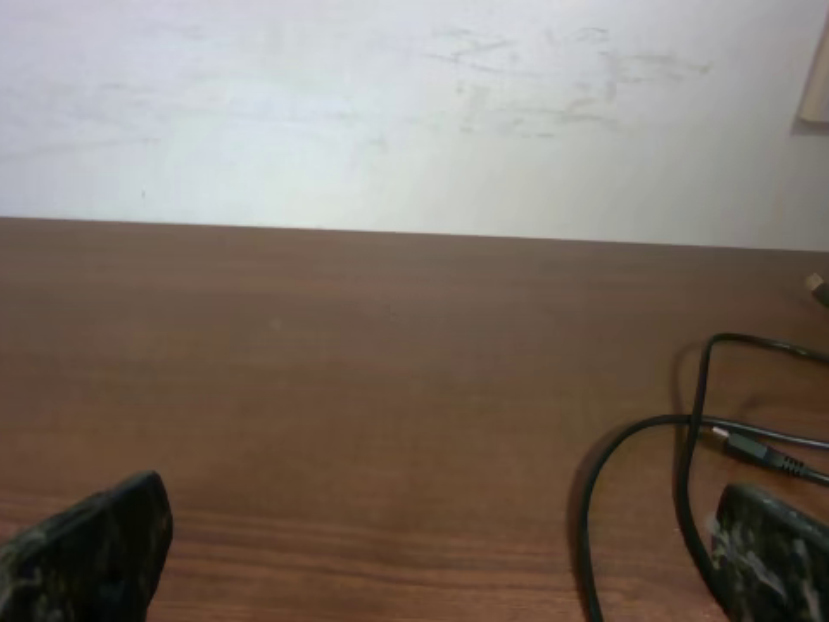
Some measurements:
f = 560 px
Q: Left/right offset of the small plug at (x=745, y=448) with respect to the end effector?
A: Close to 18.1 cm right.
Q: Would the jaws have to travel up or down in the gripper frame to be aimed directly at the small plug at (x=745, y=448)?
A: Shift down.
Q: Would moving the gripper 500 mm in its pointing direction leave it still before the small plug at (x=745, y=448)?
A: Nope
